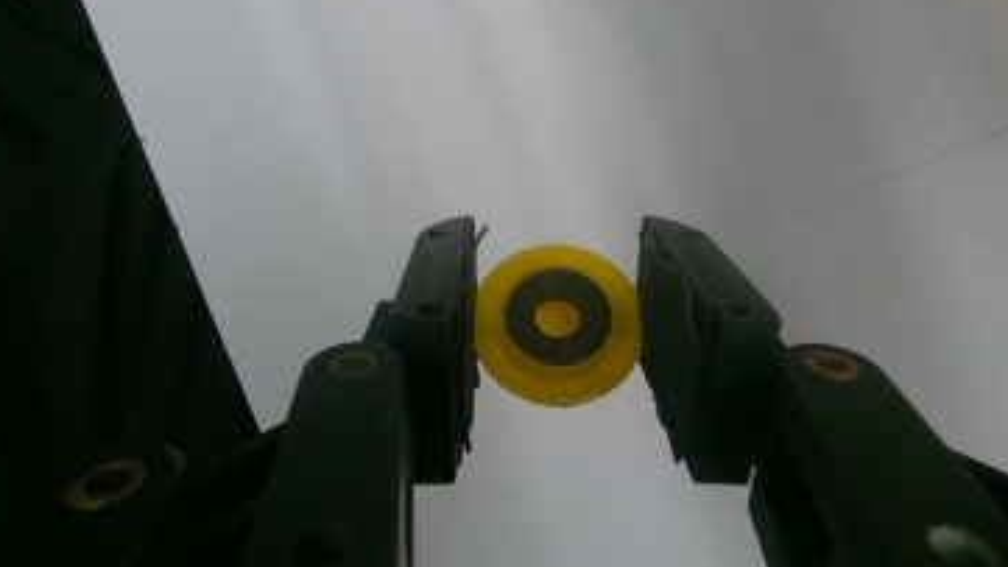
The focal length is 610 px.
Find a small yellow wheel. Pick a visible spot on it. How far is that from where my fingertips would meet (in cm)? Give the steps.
Where the fingertips would meet: at (558, 289), depth ≈ 11.2 cm
Small yellow wheel: at (557, 330), depth ≈ 9.0 cm
Ahead = object depth − fingertip depth = 9.0 − 11.2 = -2.2 cm
Right of the fingertips ≈ -0.2 cm
Down from the fingertips ≈ 0.5 cm
Distance = √(ahead² + right² + down²) = √((-2.2)² + (-0.2)² + 0.5²) = 2.3 cm
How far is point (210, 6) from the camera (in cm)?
22.8
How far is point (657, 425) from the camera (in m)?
0.220
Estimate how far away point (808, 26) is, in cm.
20.9
